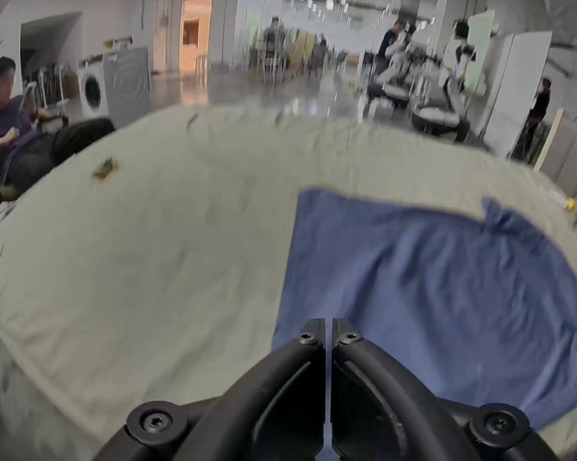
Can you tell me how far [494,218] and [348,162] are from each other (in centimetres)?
39.5

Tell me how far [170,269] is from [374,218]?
1.162 ft

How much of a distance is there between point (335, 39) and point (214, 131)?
667.0cm

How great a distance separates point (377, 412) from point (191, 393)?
0.722 ft

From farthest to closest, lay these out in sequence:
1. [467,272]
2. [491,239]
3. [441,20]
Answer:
[441,20] > [491,239] > [467,272]

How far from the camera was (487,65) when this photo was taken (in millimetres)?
2364

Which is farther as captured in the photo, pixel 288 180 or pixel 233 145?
pixel 233 145

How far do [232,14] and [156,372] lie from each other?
7557 millimetres

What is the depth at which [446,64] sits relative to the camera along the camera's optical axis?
1.93 metres

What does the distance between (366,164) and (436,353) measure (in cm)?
50.5

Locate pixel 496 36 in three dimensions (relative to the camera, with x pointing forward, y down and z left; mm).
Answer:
(2004, -3052, -3105)

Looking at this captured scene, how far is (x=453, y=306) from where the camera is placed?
0.960ft

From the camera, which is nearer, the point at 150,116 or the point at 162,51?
the point at 150,116

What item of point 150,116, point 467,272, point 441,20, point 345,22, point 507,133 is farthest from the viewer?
point 345,22

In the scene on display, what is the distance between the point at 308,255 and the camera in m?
0.36

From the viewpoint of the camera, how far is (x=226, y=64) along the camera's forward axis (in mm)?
5689

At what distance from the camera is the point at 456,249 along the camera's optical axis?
382mm

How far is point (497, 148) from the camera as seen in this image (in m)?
2.20

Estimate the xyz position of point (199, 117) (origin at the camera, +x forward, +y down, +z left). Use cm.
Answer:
(84.2, -41.9, 35.3)

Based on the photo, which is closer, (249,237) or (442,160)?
(249,237)

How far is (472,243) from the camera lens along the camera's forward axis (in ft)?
1.30

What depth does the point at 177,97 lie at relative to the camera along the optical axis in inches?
131.87

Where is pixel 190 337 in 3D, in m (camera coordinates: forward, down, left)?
(0.254, 0.121, 0.115)
